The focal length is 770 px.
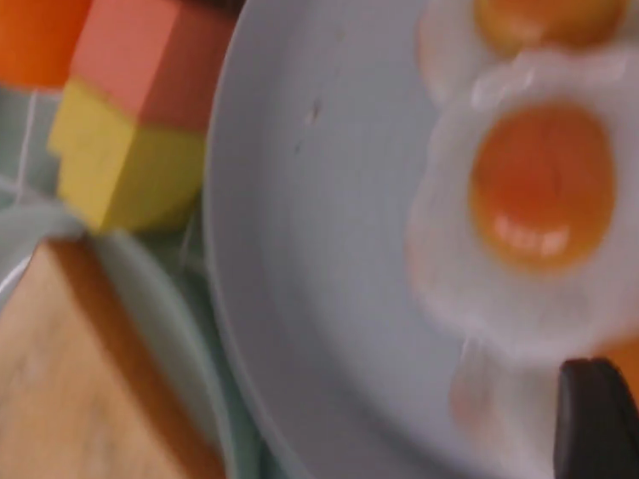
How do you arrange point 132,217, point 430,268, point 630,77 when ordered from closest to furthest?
point 630,77 < point 430,268 < point 132,217

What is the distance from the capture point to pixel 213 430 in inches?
10.30

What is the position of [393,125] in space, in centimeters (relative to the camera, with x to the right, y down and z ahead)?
(2.1, -3.3, 21.9)

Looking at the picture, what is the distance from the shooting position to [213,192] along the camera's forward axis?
24.4cm

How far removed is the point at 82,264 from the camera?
287 mm

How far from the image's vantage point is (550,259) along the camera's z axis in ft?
0.534

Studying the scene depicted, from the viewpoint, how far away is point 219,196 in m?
0.244

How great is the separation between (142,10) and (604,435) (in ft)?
0.612

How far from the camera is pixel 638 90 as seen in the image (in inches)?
6.13

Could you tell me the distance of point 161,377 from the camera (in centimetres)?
27.3

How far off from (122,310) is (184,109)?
0.272 feet

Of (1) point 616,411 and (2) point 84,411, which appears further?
(2) point 84,411

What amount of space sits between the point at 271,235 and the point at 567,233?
0.109m

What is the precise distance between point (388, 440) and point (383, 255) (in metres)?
0.052

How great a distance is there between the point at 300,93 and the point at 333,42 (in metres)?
0.018

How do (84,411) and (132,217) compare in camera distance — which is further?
(84,411)

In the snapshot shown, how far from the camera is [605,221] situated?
15.5 centimetres

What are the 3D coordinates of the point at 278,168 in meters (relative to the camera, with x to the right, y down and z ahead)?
(-0.013, -0.022, 0.243)

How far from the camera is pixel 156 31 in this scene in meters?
0.226

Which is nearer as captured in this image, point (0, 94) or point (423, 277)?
point (423, 277)

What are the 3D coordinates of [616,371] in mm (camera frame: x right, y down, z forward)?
(39, 18, 99)

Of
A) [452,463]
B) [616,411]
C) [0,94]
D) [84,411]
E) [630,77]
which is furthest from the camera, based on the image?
[0,94]

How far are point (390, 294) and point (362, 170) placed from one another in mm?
38
